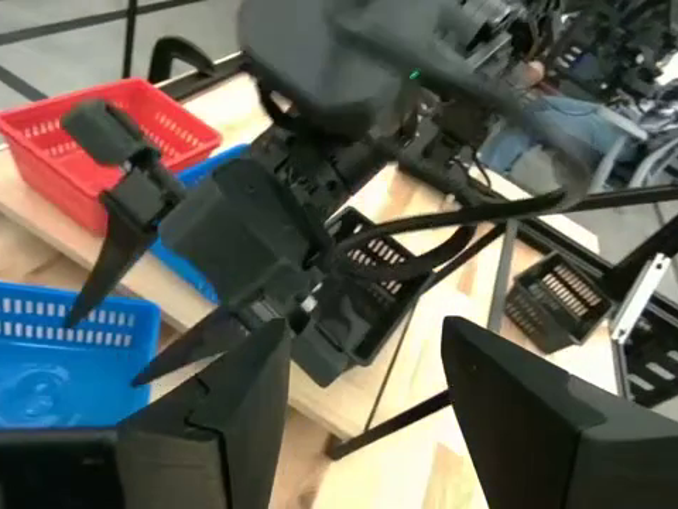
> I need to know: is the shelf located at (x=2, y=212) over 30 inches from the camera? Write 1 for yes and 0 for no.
0
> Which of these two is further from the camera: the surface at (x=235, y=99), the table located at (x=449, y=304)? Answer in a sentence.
The surface at (x=235, y=99) is the farther one.
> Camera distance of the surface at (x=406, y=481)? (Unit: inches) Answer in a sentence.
The camera is 15.8 inches from the surface at (x=406, y=481).
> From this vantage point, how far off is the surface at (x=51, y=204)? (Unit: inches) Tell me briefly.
Close to 14.9 inches.
